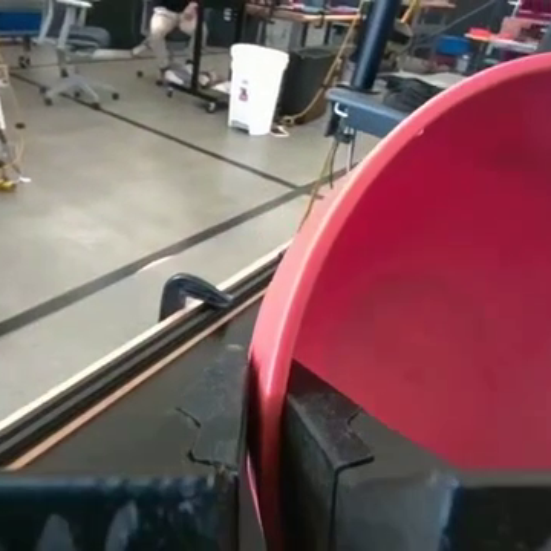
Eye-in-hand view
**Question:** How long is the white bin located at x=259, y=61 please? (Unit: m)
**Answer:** 0.65

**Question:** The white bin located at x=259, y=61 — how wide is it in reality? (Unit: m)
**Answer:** 0.40

